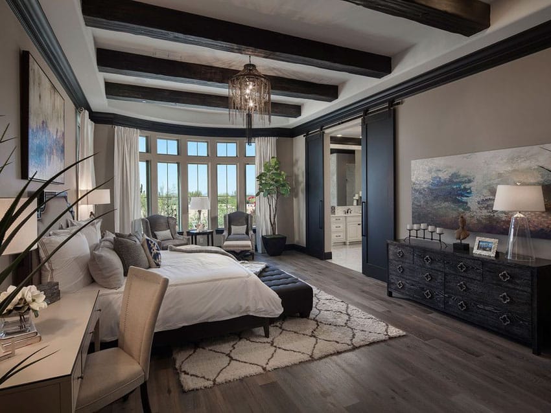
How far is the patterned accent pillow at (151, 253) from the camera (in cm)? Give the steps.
Edge pixels: (145, 235), (158, 267)
Real size: about 36.1 cm
Size in the image = sqrt((158 - 145)^2 + (267 - 235)^2) = 35 px
Focal length: about 330 px
Depth = focal length * real size / size in the image = 330 * 36.1 / 35 = 340.4 cm
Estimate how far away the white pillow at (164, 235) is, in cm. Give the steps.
Edge pixels: (155, 236), (171, 234)
Real size: about 31.3 cm
Size in the image = sqrt((171 - 155)^2 + (236 - 234)^2) = 16 px
Depth = focal length * real size / size in the image = 330 * 31.3 / 16 = 645.6 cm
